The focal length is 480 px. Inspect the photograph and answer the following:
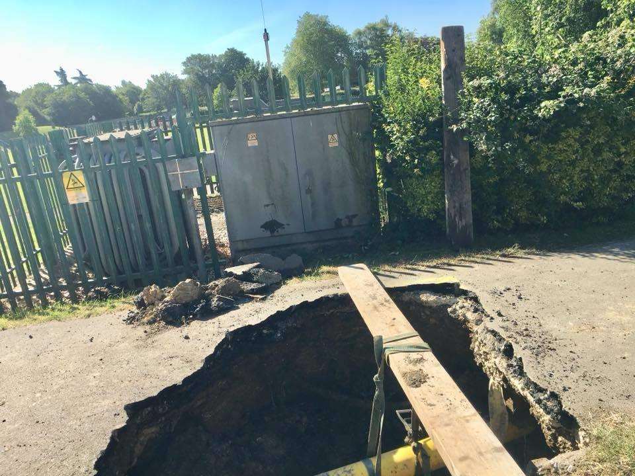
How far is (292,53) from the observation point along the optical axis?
65.9m

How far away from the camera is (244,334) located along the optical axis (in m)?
4.44

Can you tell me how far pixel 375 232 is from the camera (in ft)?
27.3

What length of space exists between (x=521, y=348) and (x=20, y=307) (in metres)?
6.76

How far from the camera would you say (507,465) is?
6.63ft

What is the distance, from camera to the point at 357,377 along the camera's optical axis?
469 centimetres

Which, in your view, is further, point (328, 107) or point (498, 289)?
point (328, 107)

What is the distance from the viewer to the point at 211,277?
7.30 metres

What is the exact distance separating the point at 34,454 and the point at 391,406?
2.89m

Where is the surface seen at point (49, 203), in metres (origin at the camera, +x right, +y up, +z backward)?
(-3.80, 0.49, -6.80)

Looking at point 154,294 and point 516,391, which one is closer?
point 516,391

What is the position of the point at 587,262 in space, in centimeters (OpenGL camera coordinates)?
(361, -33, -641)

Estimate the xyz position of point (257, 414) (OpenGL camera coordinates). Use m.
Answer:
(-0.54, -1.59, -4.33)

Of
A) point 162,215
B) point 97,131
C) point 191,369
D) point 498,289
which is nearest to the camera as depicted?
point 191,369

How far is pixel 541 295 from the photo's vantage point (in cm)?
553

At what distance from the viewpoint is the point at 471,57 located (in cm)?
739

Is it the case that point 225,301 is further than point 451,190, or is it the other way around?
point 451,190

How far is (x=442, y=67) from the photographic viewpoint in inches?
275

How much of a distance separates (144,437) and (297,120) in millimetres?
5598

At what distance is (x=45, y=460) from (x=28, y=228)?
4369 millimetres

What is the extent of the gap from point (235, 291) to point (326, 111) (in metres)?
3.39

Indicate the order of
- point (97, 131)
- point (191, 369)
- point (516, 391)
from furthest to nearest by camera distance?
point (97, 131)
point (191, 369)
point (516, 391)

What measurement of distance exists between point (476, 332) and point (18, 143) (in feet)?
20.5
